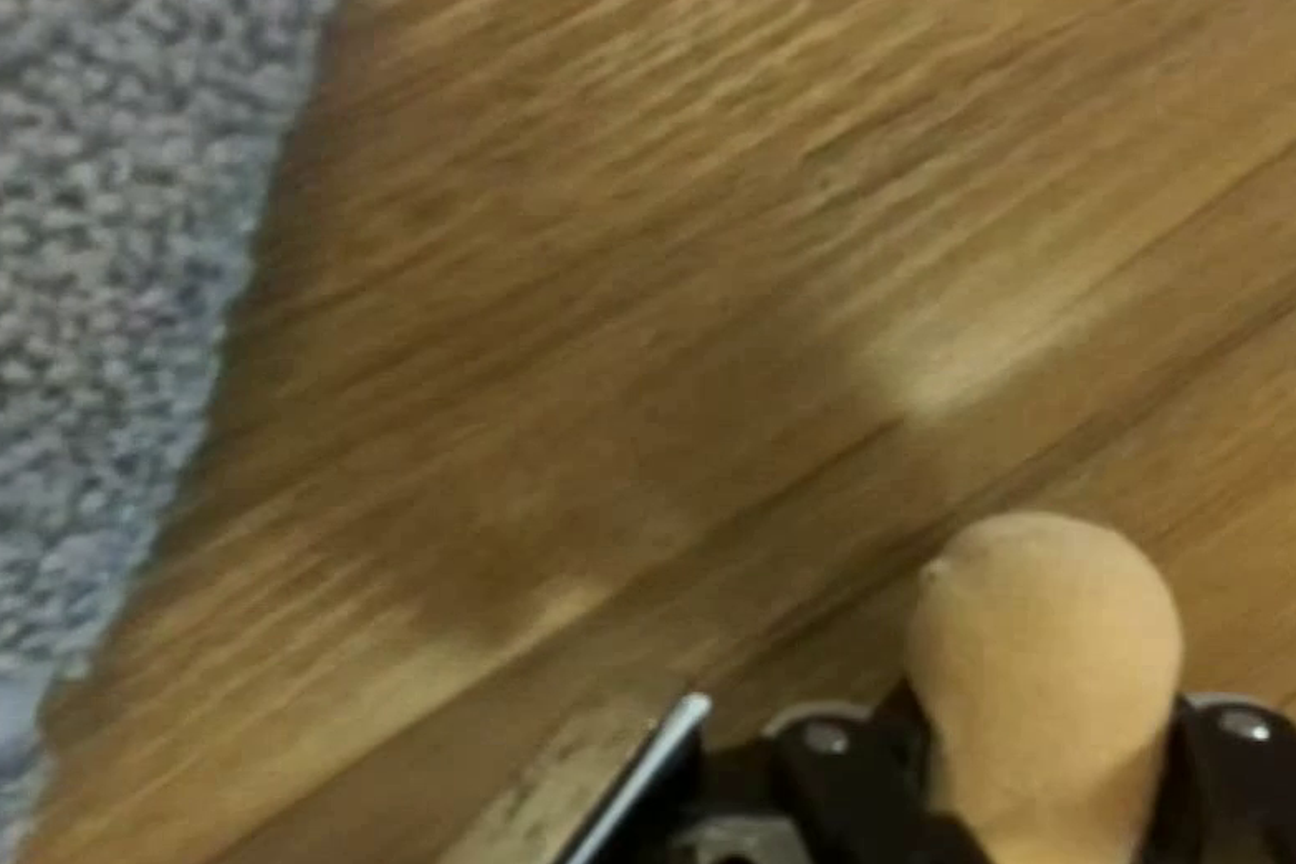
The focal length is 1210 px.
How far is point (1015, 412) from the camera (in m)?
0.169
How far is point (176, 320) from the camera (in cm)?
11.2
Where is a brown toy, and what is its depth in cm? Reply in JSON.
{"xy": [1050, 639], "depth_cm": 13.2}
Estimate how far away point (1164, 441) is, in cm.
18.3
